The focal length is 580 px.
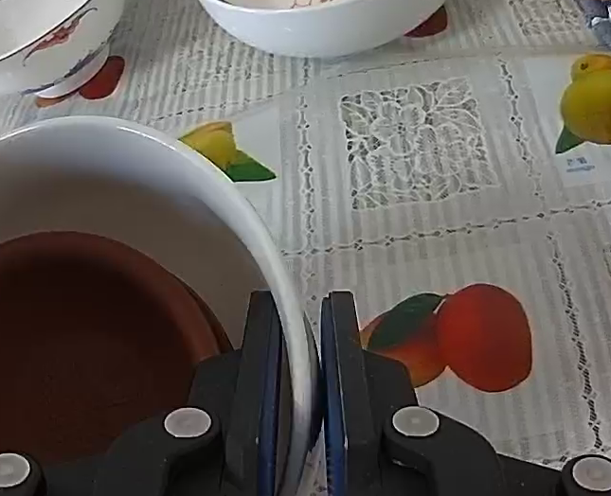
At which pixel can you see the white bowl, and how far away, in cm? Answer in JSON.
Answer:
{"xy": [62, 159], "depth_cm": 13.2}

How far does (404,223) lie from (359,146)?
0.057m

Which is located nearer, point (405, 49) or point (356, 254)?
point (356, 254)

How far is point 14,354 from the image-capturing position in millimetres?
118

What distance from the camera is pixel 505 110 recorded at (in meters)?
0.313

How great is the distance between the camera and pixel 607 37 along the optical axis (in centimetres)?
31.2

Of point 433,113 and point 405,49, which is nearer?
point 433,113

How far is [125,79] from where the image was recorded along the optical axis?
0.410m

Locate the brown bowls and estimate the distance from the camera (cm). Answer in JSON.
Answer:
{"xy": [62, 358], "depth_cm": 12.1}

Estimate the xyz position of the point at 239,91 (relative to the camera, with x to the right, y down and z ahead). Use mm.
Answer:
(-44, -102, 371)

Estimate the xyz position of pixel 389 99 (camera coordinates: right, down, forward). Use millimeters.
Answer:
(50, -86, 331)

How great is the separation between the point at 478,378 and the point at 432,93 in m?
0.168

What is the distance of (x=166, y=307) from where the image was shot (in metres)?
0.116

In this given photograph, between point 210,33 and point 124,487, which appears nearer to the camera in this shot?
point 124,487

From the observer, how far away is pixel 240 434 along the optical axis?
8.0cm

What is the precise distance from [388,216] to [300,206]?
0.048 meters

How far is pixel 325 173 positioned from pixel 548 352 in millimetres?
154

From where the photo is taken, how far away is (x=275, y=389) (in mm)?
90

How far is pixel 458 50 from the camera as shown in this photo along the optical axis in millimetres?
343
